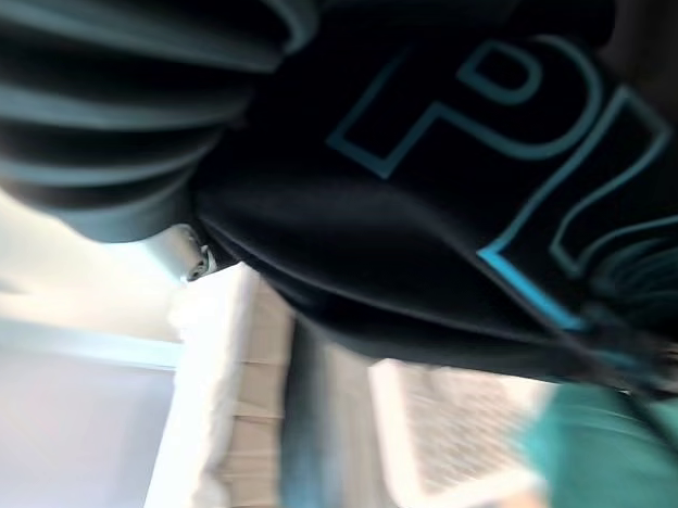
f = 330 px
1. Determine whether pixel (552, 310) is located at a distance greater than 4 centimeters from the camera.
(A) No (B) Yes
B
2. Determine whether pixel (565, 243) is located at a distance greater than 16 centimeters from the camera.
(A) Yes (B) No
B
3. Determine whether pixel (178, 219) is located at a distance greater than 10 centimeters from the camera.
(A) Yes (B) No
B
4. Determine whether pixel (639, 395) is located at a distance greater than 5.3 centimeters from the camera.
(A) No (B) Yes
B
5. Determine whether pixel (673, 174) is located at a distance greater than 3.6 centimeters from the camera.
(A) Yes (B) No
A
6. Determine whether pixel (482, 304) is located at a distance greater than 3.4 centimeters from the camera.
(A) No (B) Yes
B
